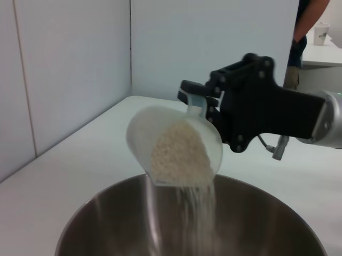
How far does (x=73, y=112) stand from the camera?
0.66 m

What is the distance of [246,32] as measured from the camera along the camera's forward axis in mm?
752

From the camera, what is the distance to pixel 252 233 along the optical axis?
13.71 inches

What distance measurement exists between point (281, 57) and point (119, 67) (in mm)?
386

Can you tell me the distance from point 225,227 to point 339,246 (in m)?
0.15

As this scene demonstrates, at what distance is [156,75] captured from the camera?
871mm

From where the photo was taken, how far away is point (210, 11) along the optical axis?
2.487 feet

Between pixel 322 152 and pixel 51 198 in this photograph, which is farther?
pixel 322 152

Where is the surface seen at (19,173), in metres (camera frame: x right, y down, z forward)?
(-0.236, 0.071, 0.523)

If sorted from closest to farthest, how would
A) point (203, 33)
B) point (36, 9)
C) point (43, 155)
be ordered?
point (36, 9)
point (43, 155)
point (203, 33)

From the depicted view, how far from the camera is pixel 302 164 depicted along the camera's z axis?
580 millimetres

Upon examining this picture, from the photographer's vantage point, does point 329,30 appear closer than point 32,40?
No

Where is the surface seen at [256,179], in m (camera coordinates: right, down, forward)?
(0.143, 0.081, 0.528)

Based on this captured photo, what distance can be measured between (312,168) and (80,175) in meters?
0.39

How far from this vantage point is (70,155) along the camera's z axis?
0.58 m

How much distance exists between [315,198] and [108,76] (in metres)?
0.51

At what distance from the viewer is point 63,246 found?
275 mm

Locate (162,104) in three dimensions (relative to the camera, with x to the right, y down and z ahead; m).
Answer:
(-0.012, -0.064, 0.836)

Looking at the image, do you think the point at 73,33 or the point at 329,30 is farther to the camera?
the point at 329,30

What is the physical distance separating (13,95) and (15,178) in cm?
12.9

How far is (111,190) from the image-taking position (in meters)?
0.35

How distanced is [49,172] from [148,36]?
456mm

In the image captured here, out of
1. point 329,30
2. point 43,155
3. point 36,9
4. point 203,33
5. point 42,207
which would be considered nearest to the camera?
point 42,207
